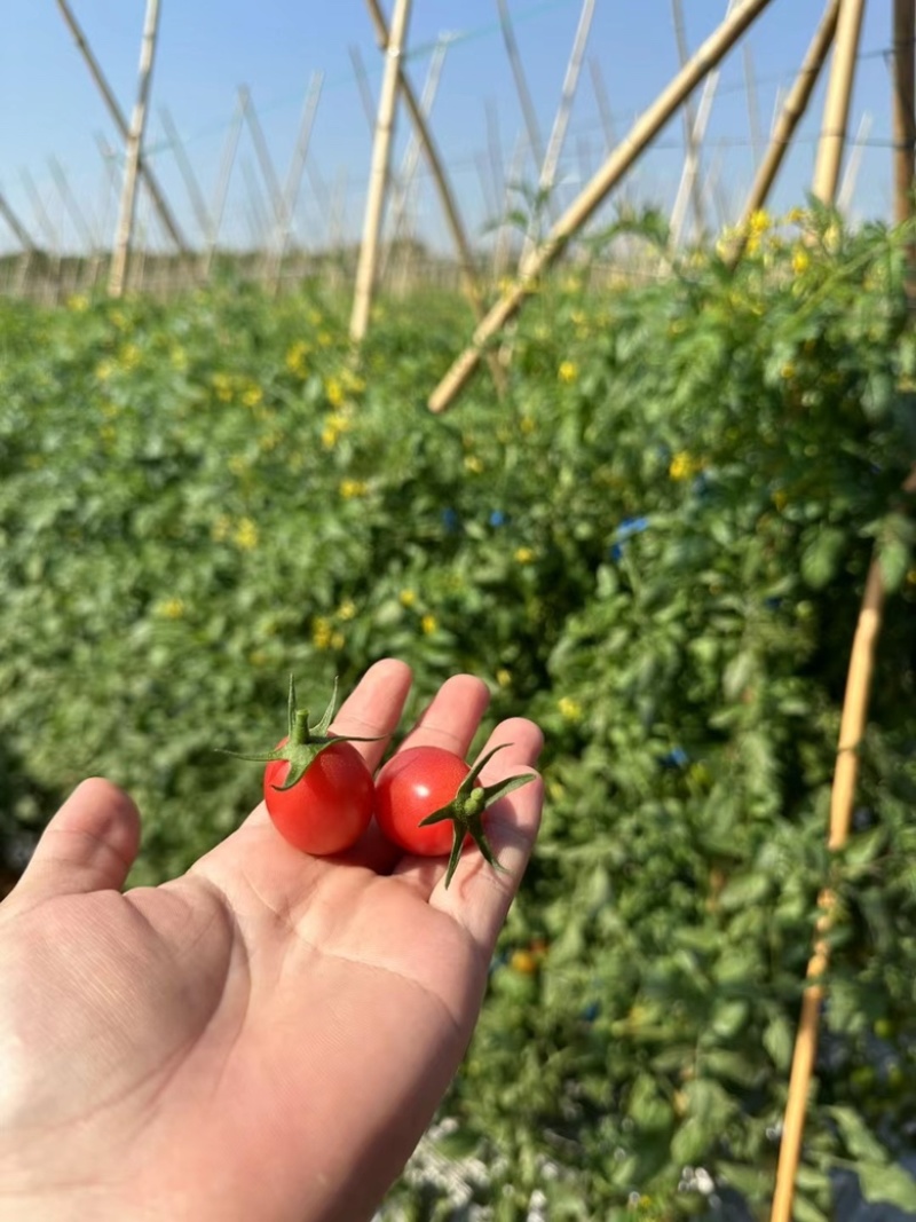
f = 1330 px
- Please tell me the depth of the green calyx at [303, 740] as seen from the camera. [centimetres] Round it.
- 29 cm
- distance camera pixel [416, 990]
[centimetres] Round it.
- 27 cm
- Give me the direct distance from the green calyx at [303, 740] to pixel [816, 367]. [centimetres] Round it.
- 17 cm
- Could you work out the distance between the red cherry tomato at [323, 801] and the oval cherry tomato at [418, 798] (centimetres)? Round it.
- 2 cm
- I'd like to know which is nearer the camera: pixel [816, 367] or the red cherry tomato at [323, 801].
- The red cherry tomato at [323, 801]
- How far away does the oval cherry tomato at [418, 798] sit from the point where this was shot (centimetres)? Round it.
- 30 cm
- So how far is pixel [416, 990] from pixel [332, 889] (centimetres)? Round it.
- 4 cm
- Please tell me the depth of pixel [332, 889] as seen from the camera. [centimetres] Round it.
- 31 cm
